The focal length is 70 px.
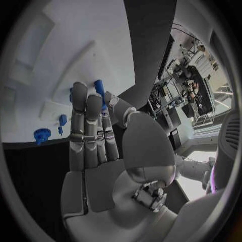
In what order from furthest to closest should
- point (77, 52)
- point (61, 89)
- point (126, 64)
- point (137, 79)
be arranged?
point (137, 79) → point (126, 64) → point (61, 89) → point (77, 52)

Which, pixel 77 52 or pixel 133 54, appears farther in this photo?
pixel 133 54

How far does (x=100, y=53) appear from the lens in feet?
0.262

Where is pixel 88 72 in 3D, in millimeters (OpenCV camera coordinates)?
(-50, -64, 96)

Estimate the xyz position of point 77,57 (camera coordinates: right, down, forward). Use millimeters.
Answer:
(-57, -68, 66)

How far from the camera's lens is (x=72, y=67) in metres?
0.073

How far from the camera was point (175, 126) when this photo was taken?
98.2 cm

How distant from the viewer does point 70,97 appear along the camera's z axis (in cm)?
9.3

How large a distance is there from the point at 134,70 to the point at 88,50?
122mm

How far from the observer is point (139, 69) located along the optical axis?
0.514 feet

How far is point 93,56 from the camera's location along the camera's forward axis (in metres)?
0.077

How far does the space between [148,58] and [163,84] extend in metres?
1.233

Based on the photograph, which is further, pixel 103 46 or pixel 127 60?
pixel 127 60

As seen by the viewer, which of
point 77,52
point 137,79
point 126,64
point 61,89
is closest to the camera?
point 77,52

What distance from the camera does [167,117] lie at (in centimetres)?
101.1

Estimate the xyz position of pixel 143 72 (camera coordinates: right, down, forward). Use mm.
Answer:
(72, -112, 172)

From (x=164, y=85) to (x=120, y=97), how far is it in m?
1.269

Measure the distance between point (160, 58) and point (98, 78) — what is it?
175 mm

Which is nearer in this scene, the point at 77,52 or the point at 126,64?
the point at 77,52

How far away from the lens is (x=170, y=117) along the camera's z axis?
1046 millimetres

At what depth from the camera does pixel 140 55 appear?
0.379 feet

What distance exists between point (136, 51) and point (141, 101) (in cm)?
36.6

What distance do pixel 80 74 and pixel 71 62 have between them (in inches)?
0.93
